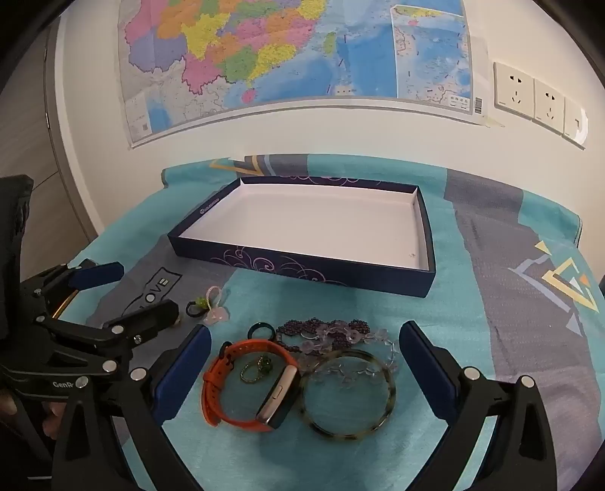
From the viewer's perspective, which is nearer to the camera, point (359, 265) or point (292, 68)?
point (359, 265)

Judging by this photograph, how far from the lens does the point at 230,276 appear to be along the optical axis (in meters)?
0.23

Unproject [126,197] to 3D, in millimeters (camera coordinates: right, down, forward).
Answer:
(-727, -262, 721)

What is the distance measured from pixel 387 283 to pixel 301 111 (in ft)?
1.14

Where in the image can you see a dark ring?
(259,332)

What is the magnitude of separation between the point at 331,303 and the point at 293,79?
0.39 m

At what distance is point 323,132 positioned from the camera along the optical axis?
1.227 feet

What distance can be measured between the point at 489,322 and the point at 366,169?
31.1cm

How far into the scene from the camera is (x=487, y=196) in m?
0.30

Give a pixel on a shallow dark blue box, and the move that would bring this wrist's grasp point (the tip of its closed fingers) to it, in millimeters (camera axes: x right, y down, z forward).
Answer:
[302,270], offset (-2, -28, 81)

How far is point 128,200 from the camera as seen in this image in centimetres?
72.8

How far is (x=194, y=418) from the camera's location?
122mm

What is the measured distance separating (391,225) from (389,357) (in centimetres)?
17.5

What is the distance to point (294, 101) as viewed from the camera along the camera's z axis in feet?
1.15

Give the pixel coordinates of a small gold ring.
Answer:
(255, 372)

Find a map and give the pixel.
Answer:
[295,57]

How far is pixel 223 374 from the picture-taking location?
145mm

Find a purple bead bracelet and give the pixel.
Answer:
[325,329]

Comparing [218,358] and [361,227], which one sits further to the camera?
[361,227]

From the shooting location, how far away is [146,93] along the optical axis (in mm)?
401

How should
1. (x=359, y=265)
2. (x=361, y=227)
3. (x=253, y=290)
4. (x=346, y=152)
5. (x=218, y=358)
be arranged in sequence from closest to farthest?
1. (x=218, y=358)
2. (x=359, y=265)
3. (x=253, y=290)
4. (x=361, y=227)
5. (x=346, y=152)

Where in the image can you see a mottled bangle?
[348,393]

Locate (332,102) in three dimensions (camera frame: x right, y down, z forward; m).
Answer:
(0.051, -0.276, 0.332)
